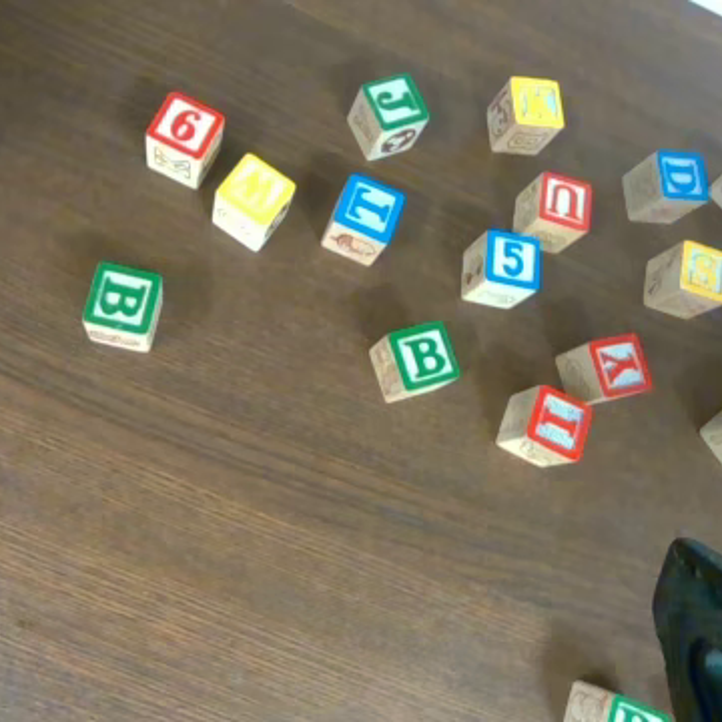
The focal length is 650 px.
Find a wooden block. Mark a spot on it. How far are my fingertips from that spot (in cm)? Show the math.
Where the fingertips would meet: at (289, 593), depth ~ 9.5 cm
Wooden block: at (390, 111), depth ~ 34.9 cm
Ahead = object depth - fingertip depth = 34.9 - 9.5 = 25.4 cm
Right of the fingertips ~ 5.2 cm
Down from the fingertips ~ -16.9 cm
Total distance = sqrt(ahead**2 + right**2 + down**2) = sqrt(25.4**2 + 5.2**2 + (-16.9)**2) = 30.9 cm
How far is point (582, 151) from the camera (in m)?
0.404
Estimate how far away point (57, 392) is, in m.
0.313
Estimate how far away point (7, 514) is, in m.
0.296
